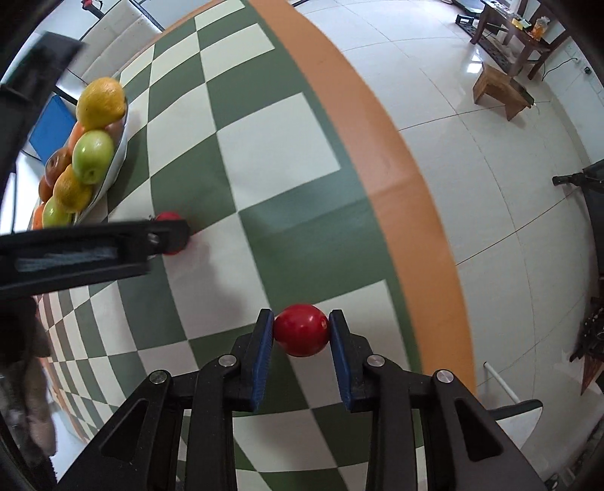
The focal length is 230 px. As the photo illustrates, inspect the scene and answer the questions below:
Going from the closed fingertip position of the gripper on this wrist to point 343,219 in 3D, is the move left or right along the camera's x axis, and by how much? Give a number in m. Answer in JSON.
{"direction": "right", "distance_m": 0.025}

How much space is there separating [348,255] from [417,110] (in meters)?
0.920

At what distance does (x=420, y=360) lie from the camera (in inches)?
5.02

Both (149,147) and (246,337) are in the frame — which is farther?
(149,147)

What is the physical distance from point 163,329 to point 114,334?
0.303ft

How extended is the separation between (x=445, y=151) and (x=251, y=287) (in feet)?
2.963

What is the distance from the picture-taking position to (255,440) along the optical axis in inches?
5.94

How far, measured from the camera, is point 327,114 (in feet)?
0.465

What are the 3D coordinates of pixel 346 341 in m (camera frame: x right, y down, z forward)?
(0.019, 0.035, 0.090)

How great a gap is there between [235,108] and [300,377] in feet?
0.693

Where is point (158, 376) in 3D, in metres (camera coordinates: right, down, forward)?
(-0.050, 0.043, 0.063)

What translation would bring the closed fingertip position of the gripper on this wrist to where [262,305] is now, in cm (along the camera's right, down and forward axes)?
(-2.6, -0.4, 2.1)

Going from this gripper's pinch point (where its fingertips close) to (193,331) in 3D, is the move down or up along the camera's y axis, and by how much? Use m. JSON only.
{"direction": "down", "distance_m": 0.022}

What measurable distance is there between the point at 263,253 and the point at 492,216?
87.3 centimetres

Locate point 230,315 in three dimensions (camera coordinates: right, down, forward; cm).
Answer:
(-4.9, 4.2, 15.5)

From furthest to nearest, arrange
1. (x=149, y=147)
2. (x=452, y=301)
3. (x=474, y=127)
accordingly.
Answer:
1. (x=474, y=127)
2. (x=149, y=147)
3. (x=452, y=301)

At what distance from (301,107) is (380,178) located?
0.079 meters

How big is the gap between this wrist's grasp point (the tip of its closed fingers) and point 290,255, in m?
0.041

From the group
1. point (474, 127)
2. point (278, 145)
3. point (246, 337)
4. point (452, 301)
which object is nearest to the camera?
point (246, 337)

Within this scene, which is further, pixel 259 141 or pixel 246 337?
pixel 259 141

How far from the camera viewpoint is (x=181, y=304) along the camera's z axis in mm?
164

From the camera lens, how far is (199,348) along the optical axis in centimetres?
16.0

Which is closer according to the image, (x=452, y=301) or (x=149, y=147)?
(x=452, y=301)

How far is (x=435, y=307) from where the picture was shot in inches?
4.98

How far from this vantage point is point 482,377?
543mm

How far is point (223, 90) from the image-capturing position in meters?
0.162

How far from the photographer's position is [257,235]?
151 millimetres
